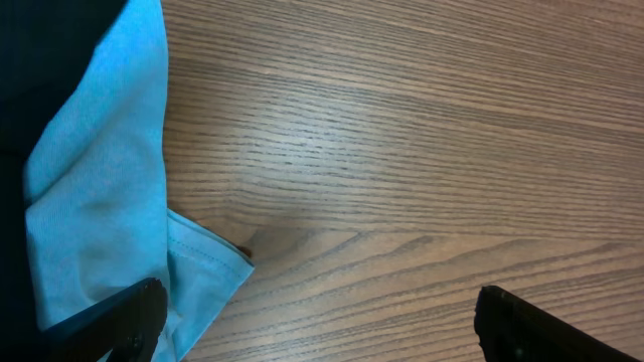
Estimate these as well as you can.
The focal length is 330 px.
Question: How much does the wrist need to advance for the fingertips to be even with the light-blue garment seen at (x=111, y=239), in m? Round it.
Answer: 0.06 m

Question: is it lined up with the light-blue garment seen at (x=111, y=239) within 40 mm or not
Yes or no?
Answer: no

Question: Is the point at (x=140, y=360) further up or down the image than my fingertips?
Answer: down

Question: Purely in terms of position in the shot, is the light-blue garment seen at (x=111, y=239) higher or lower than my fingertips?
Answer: higher

